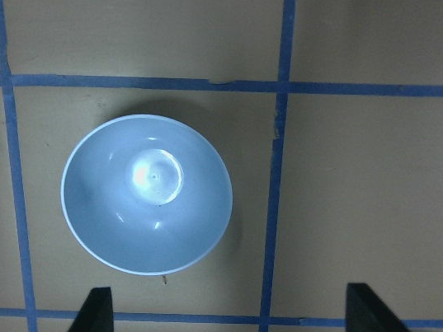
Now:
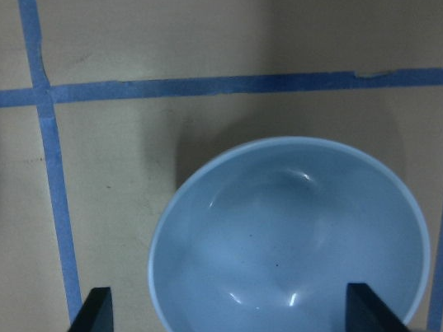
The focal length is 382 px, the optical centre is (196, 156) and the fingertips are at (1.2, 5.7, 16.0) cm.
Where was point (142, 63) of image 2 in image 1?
[72, 64]
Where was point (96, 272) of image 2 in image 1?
[37, 204]
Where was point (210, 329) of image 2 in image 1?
[104, 239]
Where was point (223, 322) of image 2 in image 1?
[114, 236]
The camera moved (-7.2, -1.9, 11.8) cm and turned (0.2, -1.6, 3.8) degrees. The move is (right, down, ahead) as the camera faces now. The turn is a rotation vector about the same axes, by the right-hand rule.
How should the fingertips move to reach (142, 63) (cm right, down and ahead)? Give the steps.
In image 1: (72, 64)
Lens distortion: small
With the camera's turn undone = (72, 64) rotated by (-0.2, 1.6, -3.8) degrees = (78, 74)
Disparity in x = 78 - 142 = -64 px
Pixels from centre = 78 - 196 = -118 px
Depth = (focal length * move right - pixels from centre * move ahead) / disparity = (382 * (-7.2) - (-118) * 11.8) / (-64) = (-2750.4 - (-1392.4)) / (-64) = -1358 / (-64) = 21.2 cm
Right of the camera = (x - centre x) * depth / focal length = (142 - 196) * 21.2 / 382 = -3.0 cm
Down from the camera = (y - centre y) * depth / focal length = (63 - 156) * 21.2 / 382 = -5.2 cm
From the fingertips = (right, down, depth) - fingertips = (-3.0, -5.2, 21.2) - (1.2, 5.7, 16.0) = (-4.2, -10.9, 5.2) cm
Is that point where the fingertips would close? no
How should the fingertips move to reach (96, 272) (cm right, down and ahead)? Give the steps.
In image 1: (37, 204)
Lens distortion: small
With the camera's turn undone = (37, 204) rotated by (-0.2, 1.6, -3.8) degrees = (53, 215)
Disparity in y = 215 - 272 = -57 px
Pixels from centre = 215 - 156 = 59 px
Depth = (focal length * move down - pixels from centre * move ahead) / disparity = (382 * (-1.9) - 59 * 11.8) / (-57) = (-725.8 - 696.2) / (-57) = -1422 / (-57) = 24.9 cm
Right of the camera = (x - centre x) * depth / focal length = (96 - 196) * 24.9 / 382 = -6.5 cm
Down from the camera = (y - centre y) * depth / focal length = (272 - 156) * 24.9 / 382 = 7.6 cm
From the fingertips = (right, down, depth) - fingertips = (-6.5, 7.6, 24.9) - (1.2, 5.7, 16.0) = (-7.7, 1.9, 8.9) cm
Is that point where the fingertips would close? no
